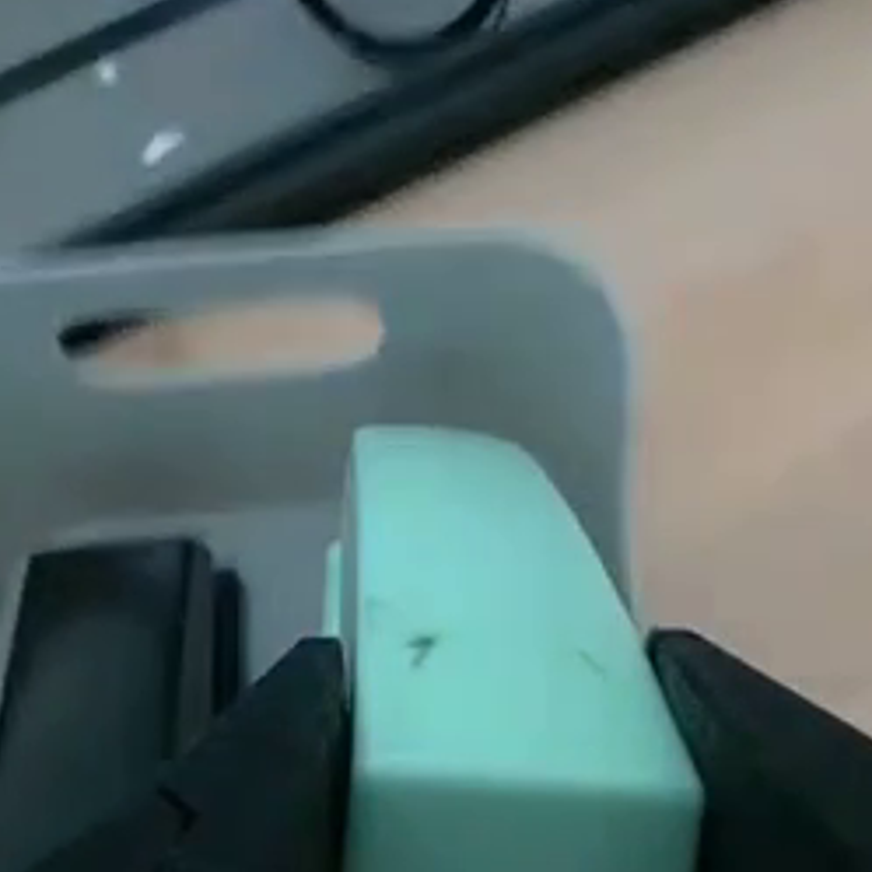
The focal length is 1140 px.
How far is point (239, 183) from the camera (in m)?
0.289
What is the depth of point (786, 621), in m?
0.232
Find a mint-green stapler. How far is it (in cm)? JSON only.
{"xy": [481, 695], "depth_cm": 9.4}
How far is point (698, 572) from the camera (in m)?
0.239
